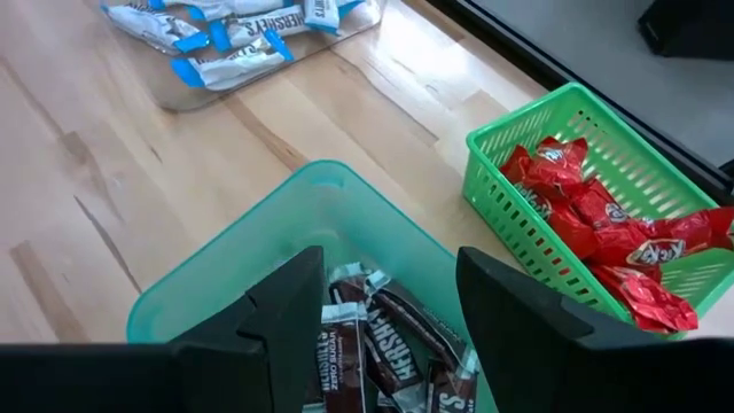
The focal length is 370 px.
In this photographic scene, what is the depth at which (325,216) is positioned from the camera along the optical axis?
24.3 cm

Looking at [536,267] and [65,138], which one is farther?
[65,138]

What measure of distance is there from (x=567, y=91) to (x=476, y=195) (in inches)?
3.84

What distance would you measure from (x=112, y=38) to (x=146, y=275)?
21.9 centimetres

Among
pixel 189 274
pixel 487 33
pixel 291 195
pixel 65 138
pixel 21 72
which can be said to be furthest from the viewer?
pixel 487 33

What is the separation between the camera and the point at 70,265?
221 mm

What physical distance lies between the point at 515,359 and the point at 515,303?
12mm

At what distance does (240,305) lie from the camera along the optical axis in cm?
7.0

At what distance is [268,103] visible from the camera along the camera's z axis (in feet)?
0.978

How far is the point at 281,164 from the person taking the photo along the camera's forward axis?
272 millimetres

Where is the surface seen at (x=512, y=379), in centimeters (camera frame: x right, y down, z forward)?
(3.1, 3.7, 7.8)

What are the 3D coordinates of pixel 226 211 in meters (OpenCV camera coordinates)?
(-0.093, 0.005, 0.249)

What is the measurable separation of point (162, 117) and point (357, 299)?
20.3 centimetres

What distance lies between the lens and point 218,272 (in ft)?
0.635

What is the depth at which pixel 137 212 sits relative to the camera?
24.1 centimetres

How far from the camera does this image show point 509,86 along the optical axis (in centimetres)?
34.1

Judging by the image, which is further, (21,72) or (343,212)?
(21,72)

